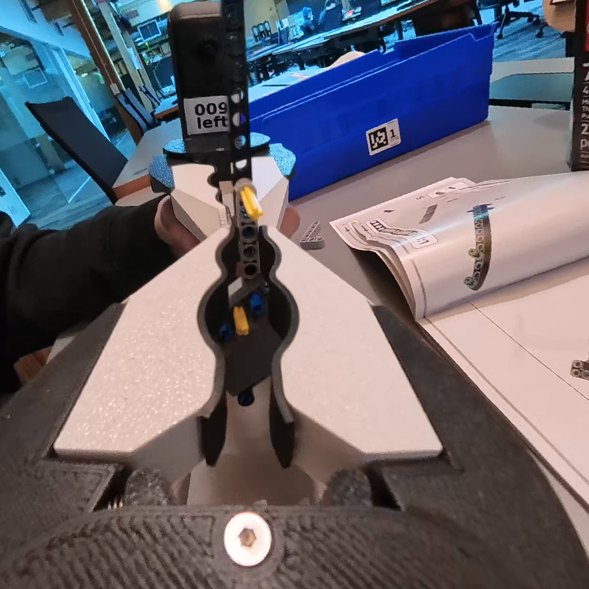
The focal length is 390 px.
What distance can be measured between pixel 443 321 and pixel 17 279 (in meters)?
0.368

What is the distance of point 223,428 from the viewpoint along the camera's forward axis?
0.083 metres

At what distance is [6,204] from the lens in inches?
165.31

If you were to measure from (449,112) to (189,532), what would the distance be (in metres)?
0.529

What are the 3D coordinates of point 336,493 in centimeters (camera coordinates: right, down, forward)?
(0.5, 2.9, 6.1)

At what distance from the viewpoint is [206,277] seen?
4.02 inches

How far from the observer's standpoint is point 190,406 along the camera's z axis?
0.231 feet

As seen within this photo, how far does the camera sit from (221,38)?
0.755ft

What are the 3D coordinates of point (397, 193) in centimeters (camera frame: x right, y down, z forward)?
(9.8, -10.4, 40.6)

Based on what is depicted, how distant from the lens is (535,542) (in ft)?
0.198

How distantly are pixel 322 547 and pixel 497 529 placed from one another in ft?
0.085

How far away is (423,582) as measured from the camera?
0.168 feet

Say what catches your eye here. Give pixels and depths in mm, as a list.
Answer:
- black beam (231, 23): 123 mm
- grey beam (248, 252): 139 mm
- table (516, 140): 424 mm
- short yellow pin (239, 318): 138 mm
- booklet (490, 237): 230 mm
- blue bin (388, 99): 444 mm

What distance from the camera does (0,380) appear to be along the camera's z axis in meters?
0.348
